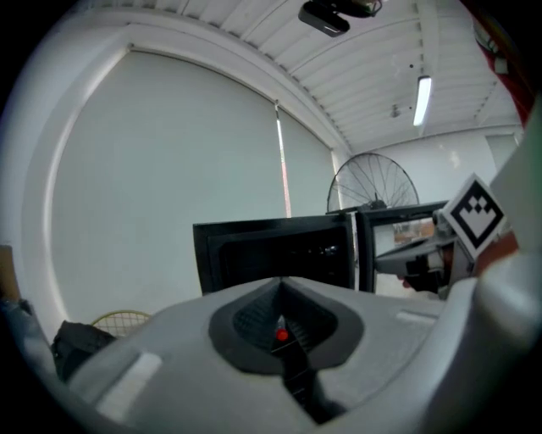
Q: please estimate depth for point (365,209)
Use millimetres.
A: Point (365,209) sits about 294 mm away.
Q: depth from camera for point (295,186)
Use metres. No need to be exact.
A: Point (295,186) sits about 1.44 m away.
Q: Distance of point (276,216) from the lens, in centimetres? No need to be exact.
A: About 116 cm.
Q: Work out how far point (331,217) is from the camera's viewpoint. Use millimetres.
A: Its depth is about 304 mm.
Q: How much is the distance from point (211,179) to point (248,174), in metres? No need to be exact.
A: They're about 0.32 m apart.
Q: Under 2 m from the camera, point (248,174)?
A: yep
